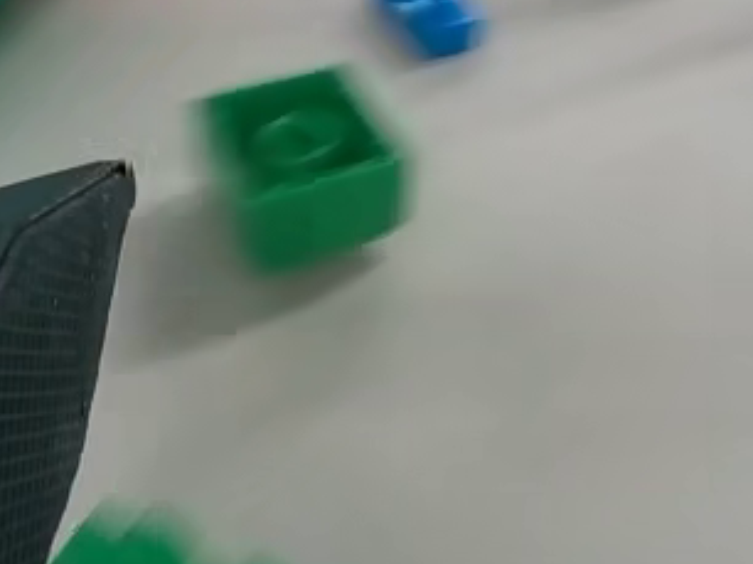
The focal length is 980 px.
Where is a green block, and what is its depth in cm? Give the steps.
Location: (308, 168)
Opposite edges: (281, 79), (338, 252)
Size in pixels = sqrt((338 - 281)^2 + (252 - 79)^2) = 182 px
Physical size ≈ 3.6 cm
Distance from the camera = focal length * physical size / size in pixels = 980 * 3.6 / 182 = 19.4 cm
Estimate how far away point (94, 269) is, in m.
0.090
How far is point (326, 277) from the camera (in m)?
0.182
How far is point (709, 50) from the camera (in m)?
0.240
